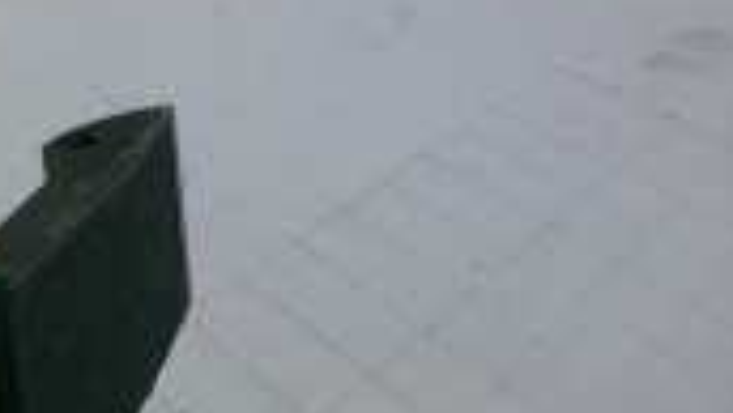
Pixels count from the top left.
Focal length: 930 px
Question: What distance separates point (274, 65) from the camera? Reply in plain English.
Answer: The camera sees point (274, 65) at a depth of 341 mm.

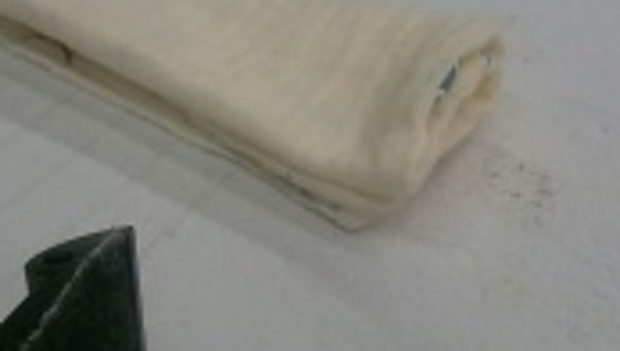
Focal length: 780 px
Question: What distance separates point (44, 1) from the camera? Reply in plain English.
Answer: The camera sees point (44, 1) at a depth of 224 mm.

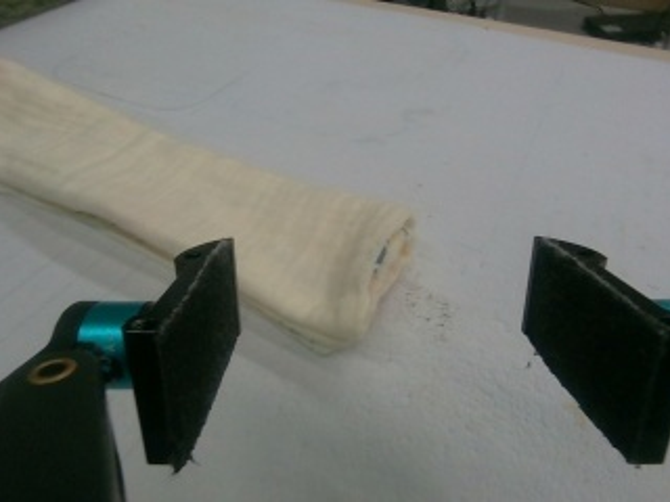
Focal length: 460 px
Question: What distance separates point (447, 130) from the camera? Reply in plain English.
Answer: The camera sees point (447, 130) at a depth of 276 mm.

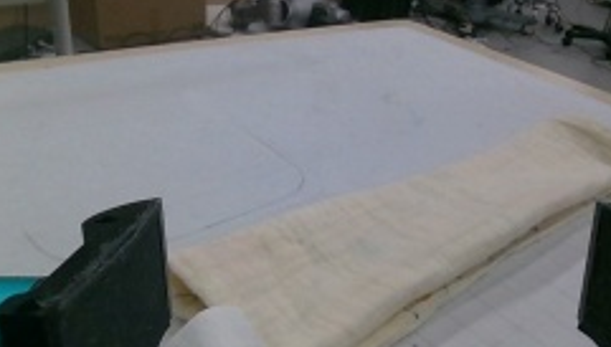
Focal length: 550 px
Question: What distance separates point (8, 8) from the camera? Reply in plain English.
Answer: The camera sees point (8, 8) at a depth of 2214 mm.

